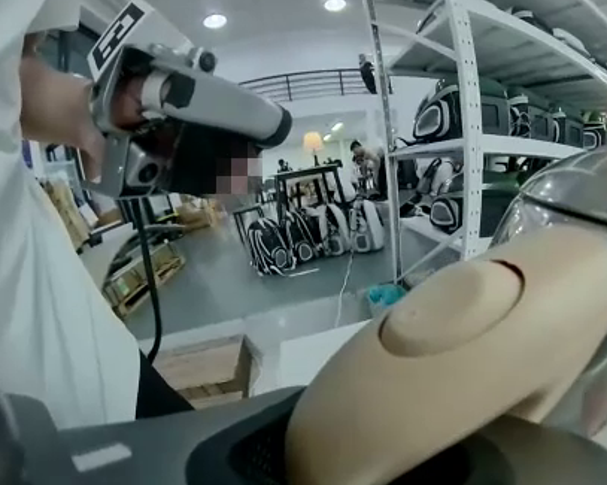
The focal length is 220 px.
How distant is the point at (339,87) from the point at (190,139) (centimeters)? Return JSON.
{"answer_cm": 743.2}
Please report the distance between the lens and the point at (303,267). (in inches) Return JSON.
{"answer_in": 69.5}
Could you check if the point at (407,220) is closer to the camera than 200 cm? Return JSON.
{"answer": true}
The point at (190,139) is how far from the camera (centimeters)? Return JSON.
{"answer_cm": 17.0}
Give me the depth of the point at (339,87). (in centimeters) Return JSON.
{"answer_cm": 604.3}
